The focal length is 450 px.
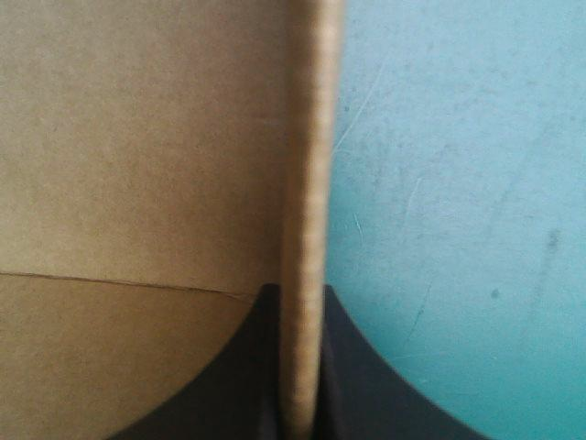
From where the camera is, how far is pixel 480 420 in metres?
0.233

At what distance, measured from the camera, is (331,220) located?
0.222 meters

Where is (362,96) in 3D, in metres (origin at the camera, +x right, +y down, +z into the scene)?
(0.033, -0.048, 0.215)

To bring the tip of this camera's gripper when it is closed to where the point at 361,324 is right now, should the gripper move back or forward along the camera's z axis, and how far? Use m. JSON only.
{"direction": "forward", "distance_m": 0.105}

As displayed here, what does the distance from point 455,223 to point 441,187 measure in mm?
19

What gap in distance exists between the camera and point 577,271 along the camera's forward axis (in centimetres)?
22.4

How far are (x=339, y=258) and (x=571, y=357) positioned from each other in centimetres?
12.7

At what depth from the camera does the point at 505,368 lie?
0.229m

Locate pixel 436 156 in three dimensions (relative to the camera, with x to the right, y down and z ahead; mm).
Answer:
(69, -20, 218)

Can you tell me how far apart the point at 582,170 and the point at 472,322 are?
0.294ft

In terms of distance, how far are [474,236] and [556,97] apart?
7.5 cm

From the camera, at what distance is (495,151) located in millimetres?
217

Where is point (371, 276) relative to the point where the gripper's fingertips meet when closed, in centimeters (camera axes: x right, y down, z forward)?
(3.8, 0.6, 10.2)

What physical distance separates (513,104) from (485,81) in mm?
17

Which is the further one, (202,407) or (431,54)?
(431,54)

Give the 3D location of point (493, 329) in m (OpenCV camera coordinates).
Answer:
(0.100, 0.065, 0.227)

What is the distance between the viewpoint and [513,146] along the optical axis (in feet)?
0.712

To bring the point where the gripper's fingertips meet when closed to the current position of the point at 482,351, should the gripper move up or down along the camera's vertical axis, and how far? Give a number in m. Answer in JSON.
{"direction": "down", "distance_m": 0.044}

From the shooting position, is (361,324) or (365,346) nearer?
(365,346)

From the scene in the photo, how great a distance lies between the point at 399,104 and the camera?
215 millimetres

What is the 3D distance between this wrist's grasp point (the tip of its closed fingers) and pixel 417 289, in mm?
120

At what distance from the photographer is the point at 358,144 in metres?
0.217

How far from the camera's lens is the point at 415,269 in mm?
224

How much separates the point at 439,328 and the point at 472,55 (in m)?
0.133

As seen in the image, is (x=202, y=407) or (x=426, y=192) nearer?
(x=202, y=407)
